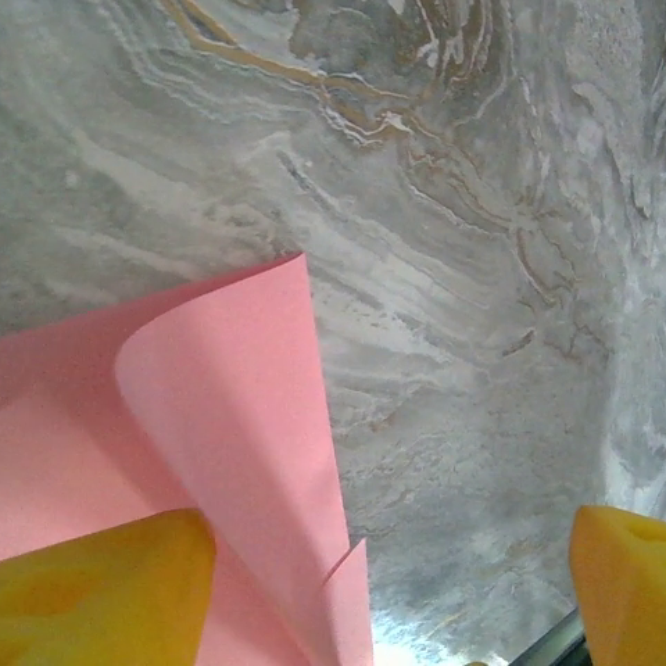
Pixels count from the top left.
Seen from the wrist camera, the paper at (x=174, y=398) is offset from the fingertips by four centimetres to the left.
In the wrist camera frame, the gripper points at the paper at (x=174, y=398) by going up.
